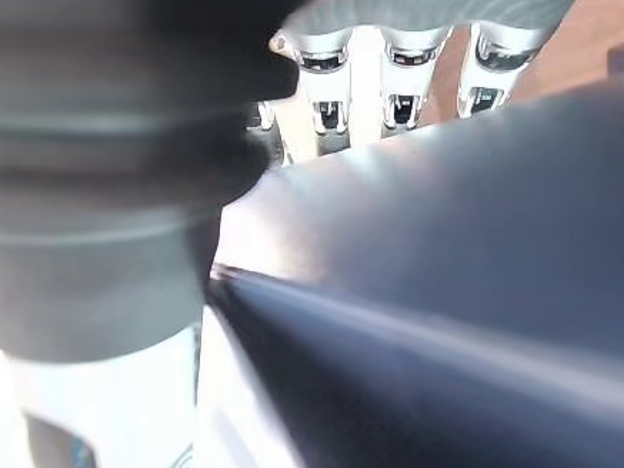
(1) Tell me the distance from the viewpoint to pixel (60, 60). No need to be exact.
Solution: 6 cm
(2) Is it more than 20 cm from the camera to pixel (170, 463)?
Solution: Nope
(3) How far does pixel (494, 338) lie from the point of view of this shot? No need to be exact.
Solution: 5 cm
